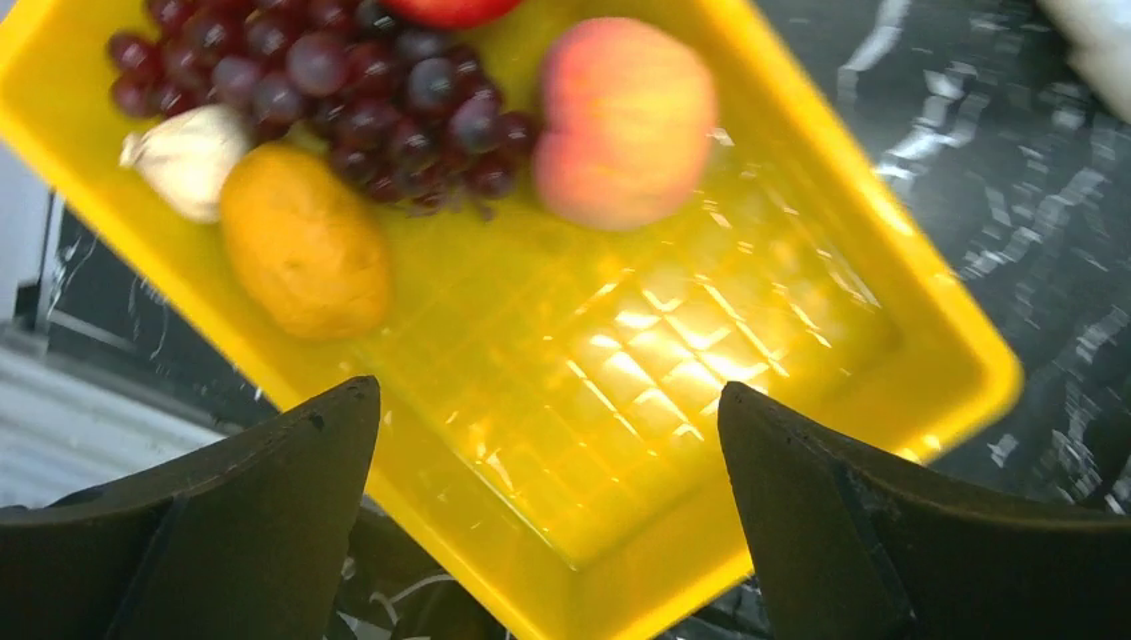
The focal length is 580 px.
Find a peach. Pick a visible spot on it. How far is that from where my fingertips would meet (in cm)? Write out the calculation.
Where the fingertips would meet: pixel (545, 394), depth ~ 14.9 cm
Peach: pixel (622, 152), depth ~ 20.2 cm
Forward = object depth - fingertip depth = 20.2 - 14.9 = 5.3 cm
Right of the fingertips ~ 2.6 cm
Down from the fingertips ~ -7.8 cm
Straight-line distance = sqrt(forward**2 + right**2 + down**2) = sqrt(5.3**2 + 2.6**2 + (-7.8)**2) = 9.8 cm
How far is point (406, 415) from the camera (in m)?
0.30
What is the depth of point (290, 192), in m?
0.23
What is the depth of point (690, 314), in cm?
28.8
